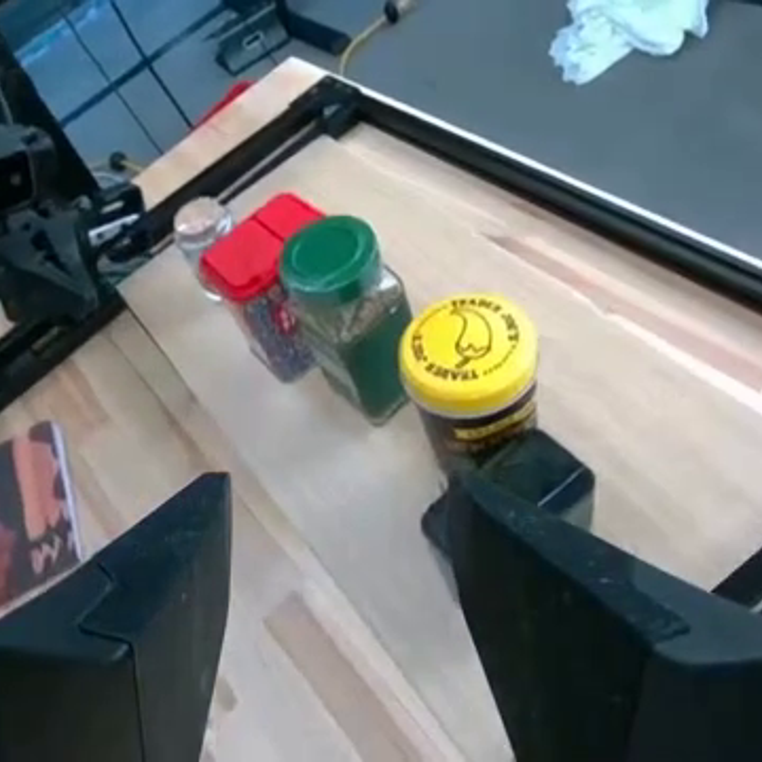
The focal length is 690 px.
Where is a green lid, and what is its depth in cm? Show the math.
Position in the image: (331, 261)
Opposite edges: (282, 260), (379, 260)
Size in the image = 379 - 282 = 97 px
True size ≈ 4.3 cm
Depth = focal length · true size / size in the image = 690 · 4.3 / 97 = 30.6 cm
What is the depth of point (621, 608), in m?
0.063
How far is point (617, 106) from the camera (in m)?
1.729
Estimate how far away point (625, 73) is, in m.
1.783
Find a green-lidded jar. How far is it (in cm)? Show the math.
Position in the image: (348, 299)
Opposite edges: (308, 342), (405, 294)
Size in the image = √((405 - 308)² + (342 - 294)²) = 108 px
True size ≈ 5.0 cm
Depth = focal length · true size / size in the image = 690 · 5.0 / 108 = 31.9 cm
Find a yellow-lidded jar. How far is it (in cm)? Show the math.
Position in the image: (470, 339)
Opposite edges: (444, 302), (506, 439)
Size in the image = √((506 - 444)² + (439 - 302)²) = 150 px
True size ≈ 5.6 cm
Depth = focal length · true size / size in the image = 690 · 5.6 / 150 = 25.8 cm
